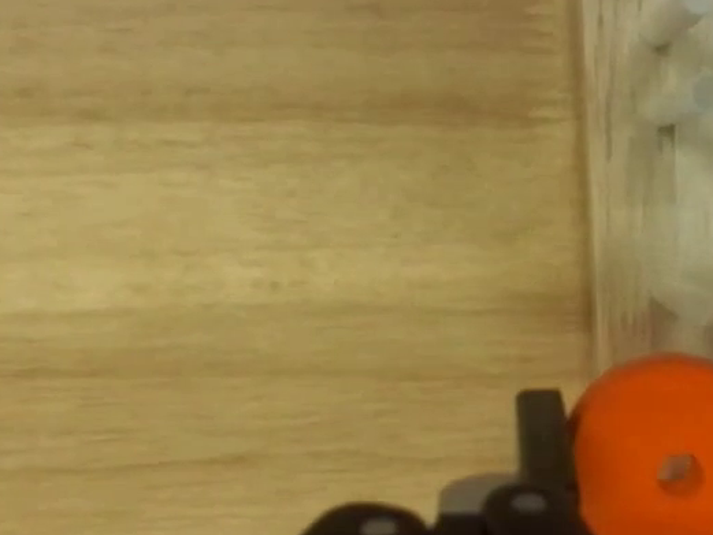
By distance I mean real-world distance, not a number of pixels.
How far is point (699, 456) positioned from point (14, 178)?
0.453 feet

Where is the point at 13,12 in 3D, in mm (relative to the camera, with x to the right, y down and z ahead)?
(-63, -47, 202)

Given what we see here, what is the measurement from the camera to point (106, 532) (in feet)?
0.69

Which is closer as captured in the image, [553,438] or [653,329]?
[553,438]

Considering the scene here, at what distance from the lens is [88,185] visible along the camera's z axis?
0.20 m

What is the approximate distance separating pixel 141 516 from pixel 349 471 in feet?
0.14

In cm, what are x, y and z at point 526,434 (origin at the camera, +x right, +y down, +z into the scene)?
(2.5, 2.5, 14.7)

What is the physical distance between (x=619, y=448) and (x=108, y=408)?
105mm

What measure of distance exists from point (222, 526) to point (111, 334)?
4.4cm

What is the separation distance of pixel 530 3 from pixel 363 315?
0.223 feet

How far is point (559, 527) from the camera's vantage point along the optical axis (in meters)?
0.12

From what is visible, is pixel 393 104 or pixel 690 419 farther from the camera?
pixel 393 104

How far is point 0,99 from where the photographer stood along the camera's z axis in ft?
0.67

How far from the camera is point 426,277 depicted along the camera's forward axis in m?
0.20

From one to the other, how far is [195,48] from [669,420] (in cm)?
11.3

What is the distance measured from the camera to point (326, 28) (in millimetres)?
196

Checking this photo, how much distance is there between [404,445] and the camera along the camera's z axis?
7.91 inches

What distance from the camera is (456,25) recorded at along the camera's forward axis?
0.634ft

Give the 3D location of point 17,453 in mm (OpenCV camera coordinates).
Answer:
(-67, 38, 210)

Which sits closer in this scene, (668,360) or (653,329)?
(668,360)

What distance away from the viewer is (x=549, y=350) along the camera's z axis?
19.6 cm
